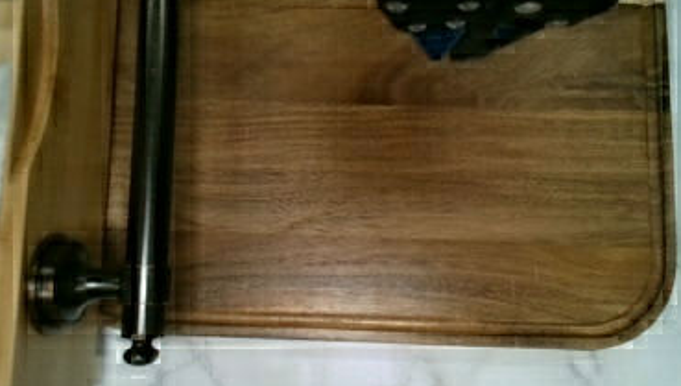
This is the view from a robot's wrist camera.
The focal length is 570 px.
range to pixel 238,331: 357 mm
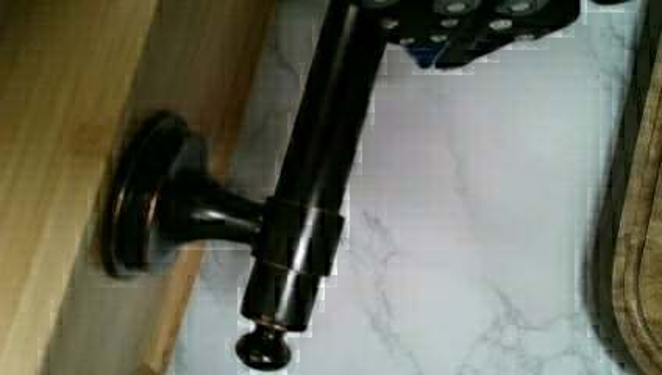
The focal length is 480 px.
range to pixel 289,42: 250 mm
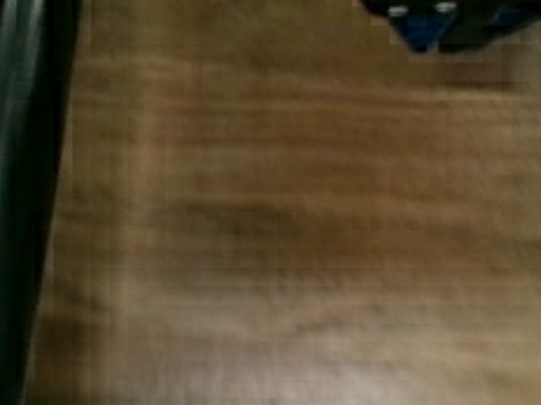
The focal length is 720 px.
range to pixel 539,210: 222 mm
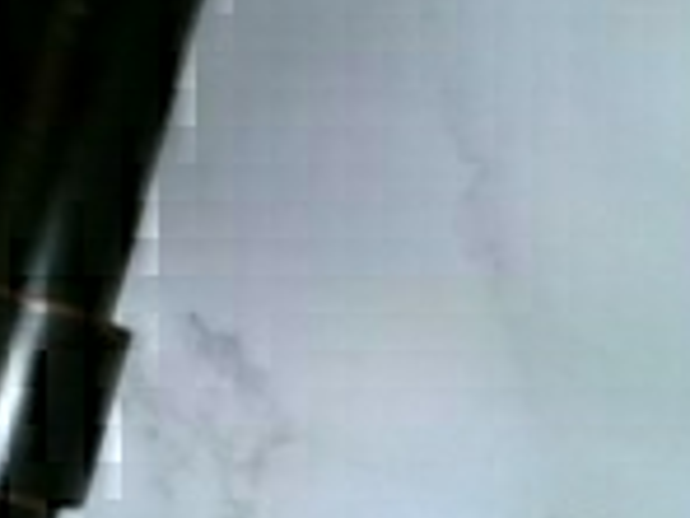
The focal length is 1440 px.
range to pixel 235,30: 242 mm
